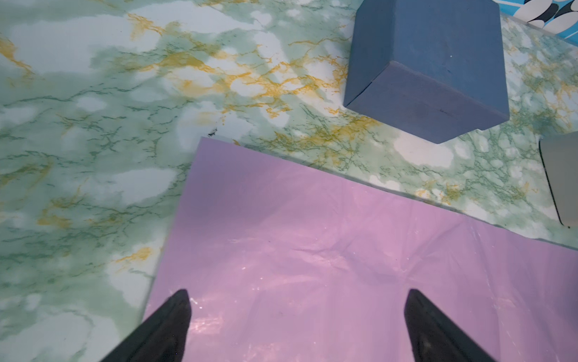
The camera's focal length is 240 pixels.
Question: Does point [539, 232] lie farther from the camera than the dark navy gift box at [427, 52]?
Options: No | Yes
Answer: Yes

Question: Does the small white-grey tape dispenser at [574, 178] lie farther from the camera than the lilac paper at [346, 281]?
Options: No | Yes
Answer: Yes

Question: Does point [98, 266] lie farther from the camera than point [367, 265]?
Options: No | Yes
Answer: No

Question: Does point [564, 208] lie farther from the camera than point [314, 314]?
Options: Yes | No
Answer: Yes

Question: What's the camera depth reading for point [270, 121]?
Options: 22 cm | 33 cm
Answer: 22 cm

Question: What is the distance between the camera and point [233, 250]?
Options: 8 cm | 28 cm | 13 cm | 19 cm
Answer: 19 cm

